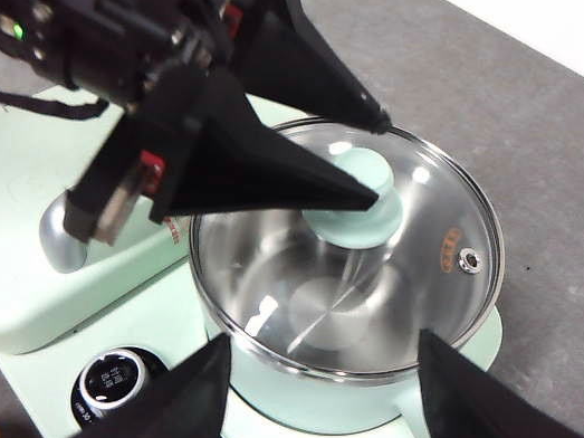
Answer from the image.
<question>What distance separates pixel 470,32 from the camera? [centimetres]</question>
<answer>Somewhere near 63.5 centimetres.</answer>
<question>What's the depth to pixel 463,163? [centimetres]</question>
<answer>Close to 49.1 centimetres.</answer>
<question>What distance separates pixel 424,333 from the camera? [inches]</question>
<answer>I'd estimate 4.7 inches.</answer>
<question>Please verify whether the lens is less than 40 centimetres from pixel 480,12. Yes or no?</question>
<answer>No.</answer>
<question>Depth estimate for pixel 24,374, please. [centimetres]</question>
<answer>29.2 centimetres from the camera.</answer>
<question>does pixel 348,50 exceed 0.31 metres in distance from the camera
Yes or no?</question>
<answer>Yes.</answer>
